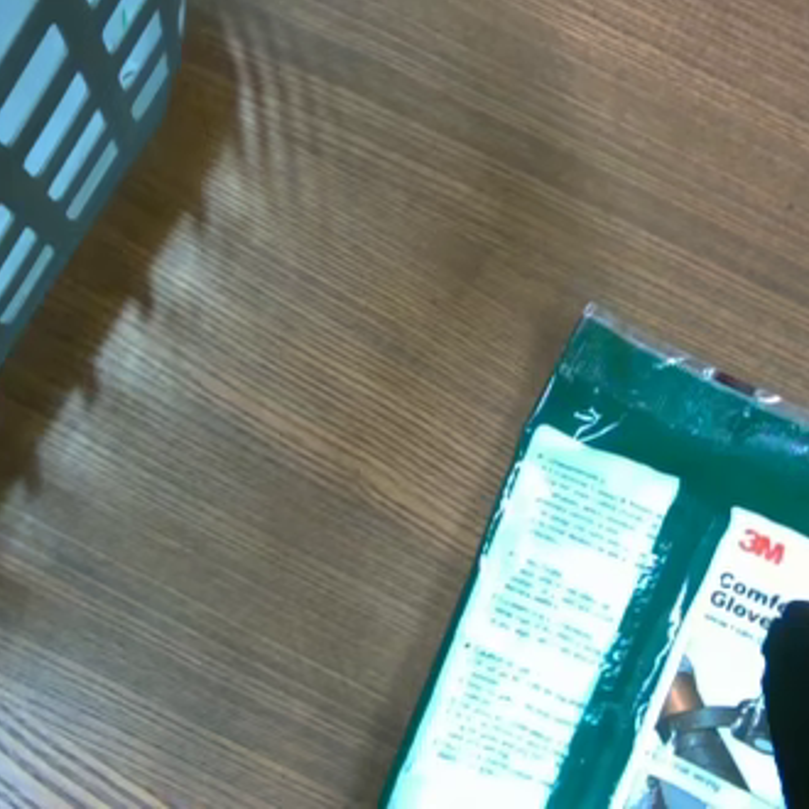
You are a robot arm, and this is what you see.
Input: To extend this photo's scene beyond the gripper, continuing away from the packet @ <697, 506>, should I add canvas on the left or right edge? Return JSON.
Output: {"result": "left"}
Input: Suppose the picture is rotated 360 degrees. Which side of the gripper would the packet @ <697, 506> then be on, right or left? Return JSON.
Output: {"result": "right"}
